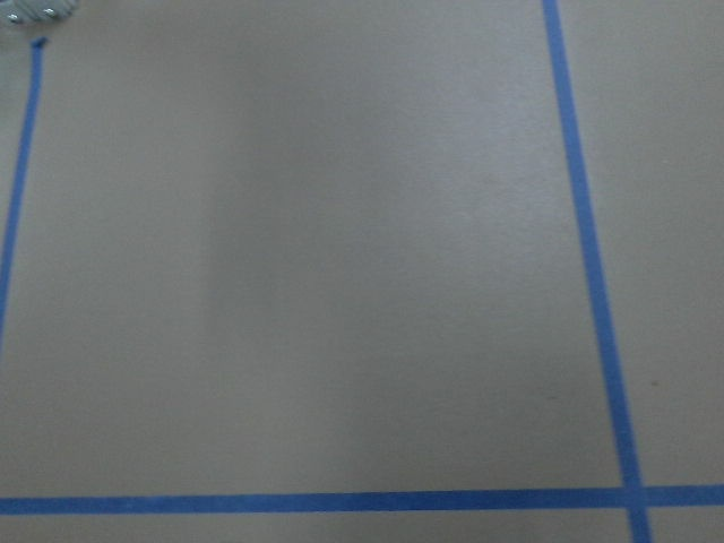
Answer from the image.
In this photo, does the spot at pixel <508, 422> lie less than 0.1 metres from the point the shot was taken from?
No
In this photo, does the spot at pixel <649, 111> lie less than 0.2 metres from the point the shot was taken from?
No
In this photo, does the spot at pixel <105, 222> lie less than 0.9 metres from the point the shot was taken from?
Yes
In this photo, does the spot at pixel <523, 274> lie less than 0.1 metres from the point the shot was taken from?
No
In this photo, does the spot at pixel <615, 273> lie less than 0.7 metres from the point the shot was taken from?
Yes
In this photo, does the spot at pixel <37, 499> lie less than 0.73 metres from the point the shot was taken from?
Yes
